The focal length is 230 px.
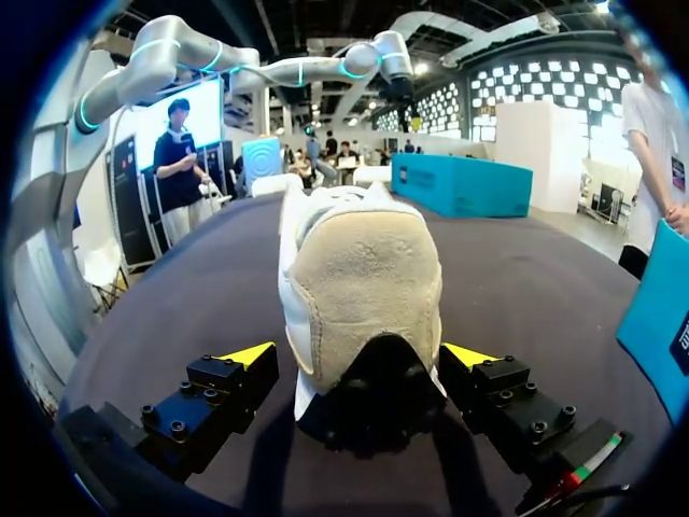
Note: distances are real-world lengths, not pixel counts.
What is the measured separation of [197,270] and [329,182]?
11.961ft

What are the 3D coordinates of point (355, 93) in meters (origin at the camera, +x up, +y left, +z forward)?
(5.369, 0.119, 5.617)

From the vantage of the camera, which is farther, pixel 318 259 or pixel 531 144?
pixel 531 144

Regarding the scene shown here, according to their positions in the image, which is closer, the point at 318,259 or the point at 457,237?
the point at 318,259

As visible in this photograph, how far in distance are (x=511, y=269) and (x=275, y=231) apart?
42.0 cm

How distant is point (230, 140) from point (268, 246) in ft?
17.797

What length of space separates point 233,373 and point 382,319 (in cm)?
6.3

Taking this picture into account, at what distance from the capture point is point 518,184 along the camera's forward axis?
0.462 m

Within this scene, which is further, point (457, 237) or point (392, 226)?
point (457, 237)

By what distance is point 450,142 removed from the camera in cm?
537.4

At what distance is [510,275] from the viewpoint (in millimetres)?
252

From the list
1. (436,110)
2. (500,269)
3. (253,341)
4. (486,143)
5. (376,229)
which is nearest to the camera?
(376,229)

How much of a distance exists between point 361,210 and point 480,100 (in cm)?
650.2

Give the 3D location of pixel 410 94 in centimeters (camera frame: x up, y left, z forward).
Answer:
(52.5, -15.8, 54.1)

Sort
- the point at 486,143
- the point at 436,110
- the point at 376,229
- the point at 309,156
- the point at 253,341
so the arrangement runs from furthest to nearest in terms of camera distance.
the point at 436,110, the point at 486,143, the point at 309,156, the point at 253,341, the point at 376,229

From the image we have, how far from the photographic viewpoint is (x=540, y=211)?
367.6 centimetres

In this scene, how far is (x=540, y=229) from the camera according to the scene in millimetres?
415

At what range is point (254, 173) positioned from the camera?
287.4 cm

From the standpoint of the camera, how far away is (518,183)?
460mm

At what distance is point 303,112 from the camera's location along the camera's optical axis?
5793 mm

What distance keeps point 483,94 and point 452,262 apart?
6.330 meters

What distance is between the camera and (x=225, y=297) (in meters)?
0.229

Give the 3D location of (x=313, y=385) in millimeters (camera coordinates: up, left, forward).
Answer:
(-52, 20, 87)
